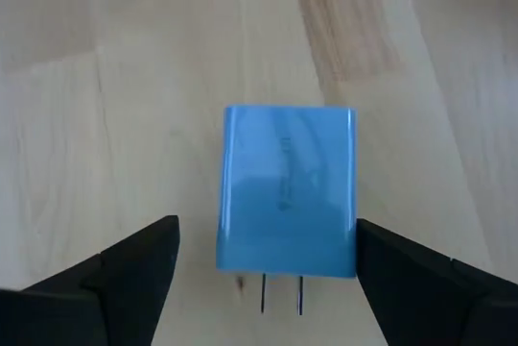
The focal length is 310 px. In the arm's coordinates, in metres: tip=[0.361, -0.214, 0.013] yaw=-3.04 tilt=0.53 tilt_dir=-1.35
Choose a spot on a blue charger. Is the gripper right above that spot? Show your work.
Blue charger: at (288, 193)
Going straight down, the gripper lands at: (262, 230)
Error right in the picture ≈ 0.008 m
Error up in the picture ≈ 0.010 m
Picture right, in the arm's axes = (cos(yaw), sin(yaw)) = (cos(-3.04), sin(-3.04)) = (-0.995, -0.101)
Picture up, in the arm's axes = (-sin(yaw), cos(yaw)) = (0.101, -0.995)
Move = error right * picture right + error up * picture up = 0.008 * (-0.995, -0.101) + 0.010 * (0.101, -0.995) = (-0.007, -0.011) m
New position = tip + move = (0.361, -0.214) + (-0.007, -0.011) = (0.354, -0.225) m
Length of the move = sqrt((-0.007)^2 + (-0.011)^2) = 0.013 m
Lined up (within 0.02 m)? 0.013 < 0.02, so yes
